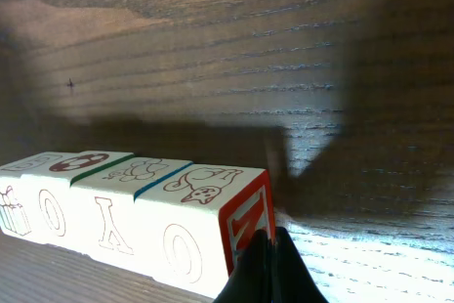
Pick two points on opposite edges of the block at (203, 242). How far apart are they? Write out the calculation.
Physical size ≈ 3.9 cm
Edges: (202, 293), (205, 165)
Size in the image = √((205 − 202)² + (293 − 165)²) = 128 px
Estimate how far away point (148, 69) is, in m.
0.113
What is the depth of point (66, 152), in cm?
15.0
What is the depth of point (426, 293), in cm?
9.1
